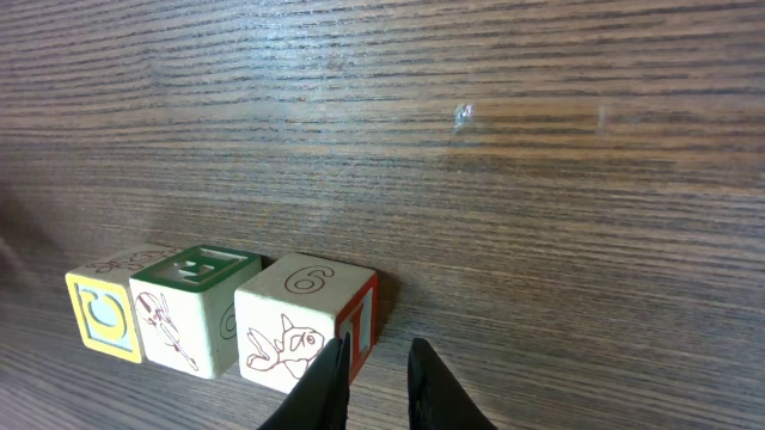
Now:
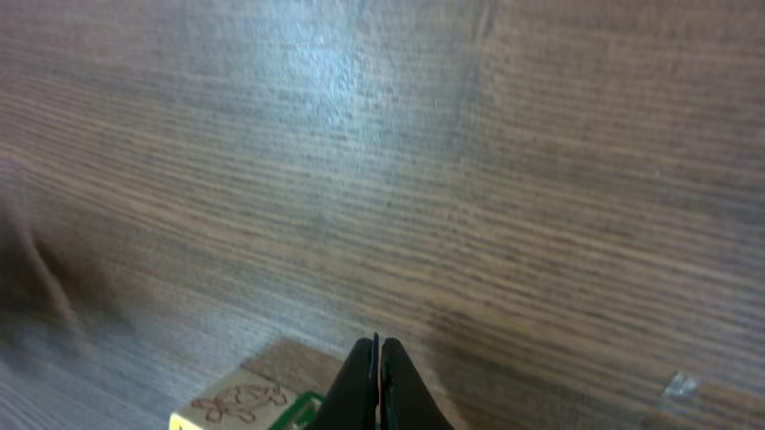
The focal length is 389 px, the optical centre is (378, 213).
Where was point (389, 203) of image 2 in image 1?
[199, 35]
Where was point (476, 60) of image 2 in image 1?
out of view
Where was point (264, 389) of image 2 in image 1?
[161, 252]
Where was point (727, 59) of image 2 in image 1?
out of view
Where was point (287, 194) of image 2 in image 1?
[124, 60]
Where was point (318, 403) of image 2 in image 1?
[205, 250]
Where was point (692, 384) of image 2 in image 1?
[470, 111]
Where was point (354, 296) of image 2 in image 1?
[201, 138]
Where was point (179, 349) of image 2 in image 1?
[94, 247]
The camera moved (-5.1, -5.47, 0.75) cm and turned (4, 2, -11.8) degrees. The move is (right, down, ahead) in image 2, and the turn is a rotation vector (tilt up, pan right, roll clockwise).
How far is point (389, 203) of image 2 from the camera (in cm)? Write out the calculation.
In image 1: (199, 35)
Lens distortion: small
With the camera's turn undone = (199, 35) rotated by (-4, -2, 11.8) degrees = (225, 31)
Parallax in y = 31 − 203 = -172 px
Pixels from centre = 31 − 213 = -182 px
Depth = (focal length × move down − pixels from centre × move ahead) ÷ parallax = (389 × (-5.47) − (-182) × 0.75) ÷ (-172) = (-2127.83 − (-136.5)) ÷ (-172) = -1991.33 ÷ (-172) = 11.6 cm
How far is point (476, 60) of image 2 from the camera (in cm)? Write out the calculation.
In image 1: out of view, so can't triangulate
Depth by eye ≈ 10.0 cm
